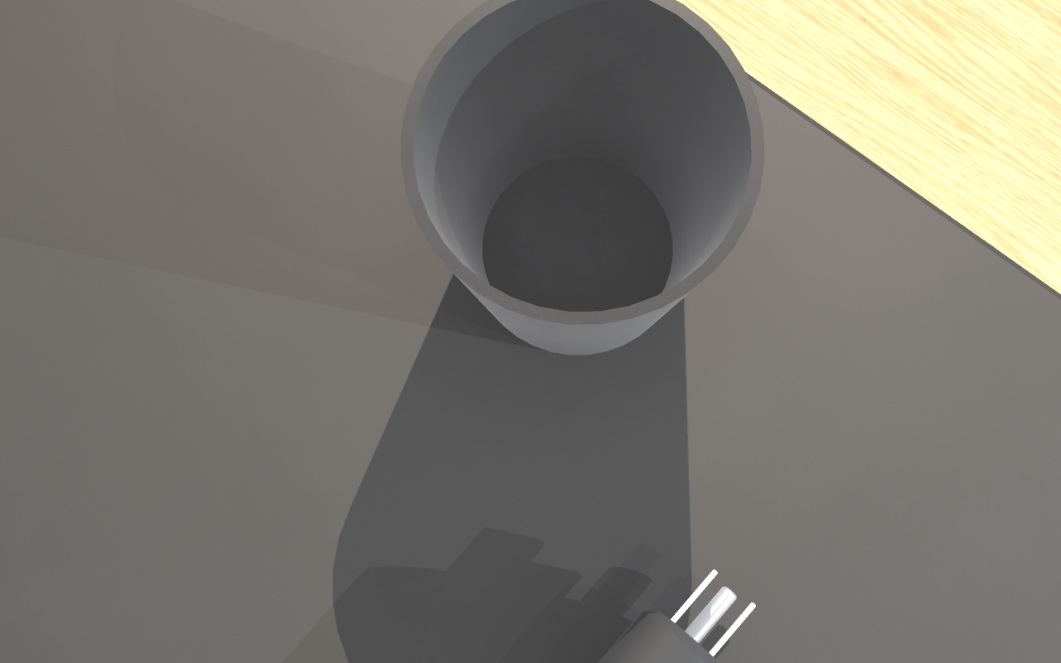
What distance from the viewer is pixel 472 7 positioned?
0.582m

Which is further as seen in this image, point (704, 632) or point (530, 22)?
point (704, 632)

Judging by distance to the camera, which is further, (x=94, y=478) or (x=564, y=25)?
(x=94, y=478)

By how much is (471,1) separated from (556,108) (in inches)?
2.42

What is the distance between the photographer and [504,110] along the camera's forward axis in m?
0.526

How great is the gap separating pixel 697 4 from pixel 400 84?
0.792m

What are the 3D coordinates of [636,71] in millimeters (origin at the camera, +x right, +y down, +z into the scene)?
(26, -65, 512)

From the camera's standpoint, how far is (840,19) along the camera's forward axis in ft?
4.394

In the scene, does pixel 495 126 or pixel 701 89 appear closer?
pixel 701 89

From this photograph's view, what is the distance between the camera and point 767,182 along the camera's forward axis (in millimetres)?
571

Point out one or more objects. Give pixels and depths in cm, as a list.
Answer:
- cup [582, 162]: 56.8 cm

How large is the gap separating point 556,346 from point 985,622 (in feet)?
0.446

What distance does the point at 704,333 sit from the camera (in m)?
0.562

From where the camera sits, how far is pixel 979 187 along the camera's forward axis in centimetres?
131.5

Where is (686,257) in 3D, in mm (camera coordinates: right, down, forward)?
(41, -19, 535)

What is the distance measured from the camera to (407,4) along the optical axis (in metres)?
0.583

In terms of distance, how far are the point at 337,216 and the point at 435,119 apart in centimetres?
9.0

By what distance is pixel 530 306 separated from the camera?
0.462 metres
